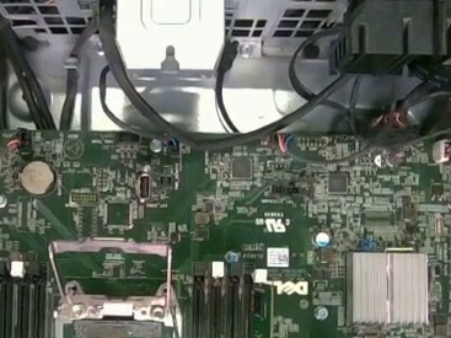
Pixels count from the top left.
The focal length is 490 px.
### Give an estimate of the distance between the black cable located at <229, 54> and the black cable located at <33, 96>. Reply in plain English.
The black cable located at <229, 54> and the black cable located at <33, 96> sit about 12.6cm from each other.

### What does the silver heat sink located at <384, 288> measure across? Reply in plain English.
The true width of the silver heat sink located at <384, 288> is 4.6cm.

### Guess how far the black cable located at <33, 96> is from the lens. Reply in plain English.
From the viewpoint of this photo, the black cable located at <33, 96> is 31.0cm away.

